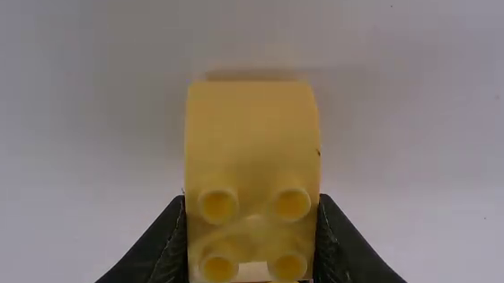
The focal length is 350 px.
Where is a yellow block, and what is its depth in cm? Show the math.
Location: (252, 135)
Opposite edges: (252, 82), (252, 280)
Size in the image = 280 − 82 = 198 px
Real size ≈ 5.0 cm
Distance from the camera = focal length × real size ÷ size in the image = 350 × 5.0 ÷ 198 = 8.8 cm
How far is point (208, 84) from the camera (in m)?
0.095
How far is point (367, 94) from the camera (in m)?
0.108
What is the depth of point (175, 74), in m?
0.099
